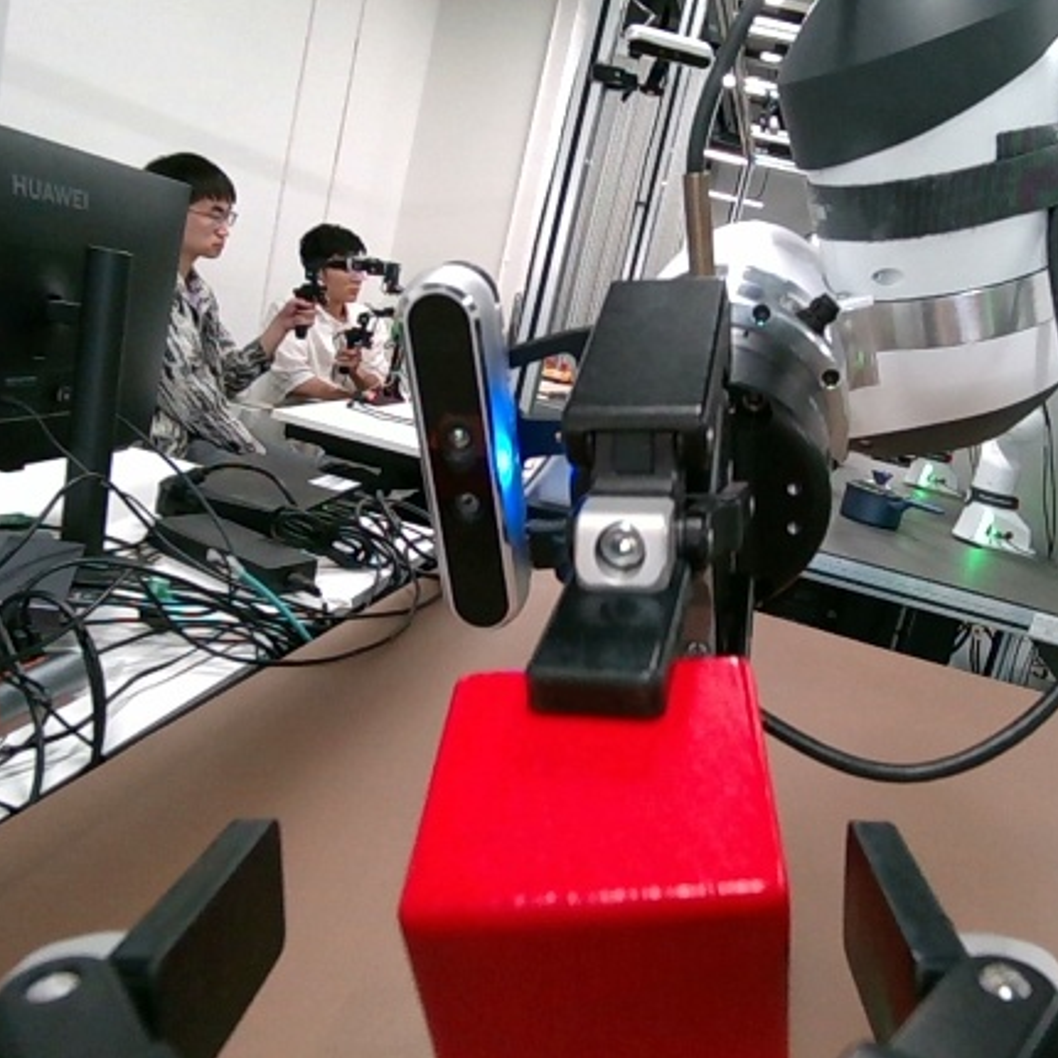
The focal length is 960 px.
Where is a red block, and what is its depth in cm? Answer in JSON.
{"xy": [596, 899], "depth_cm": 15.4}
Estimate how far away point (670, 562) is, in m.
0.211
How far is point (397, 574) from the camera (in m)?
1.255
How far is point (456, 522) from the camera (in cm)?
26.3
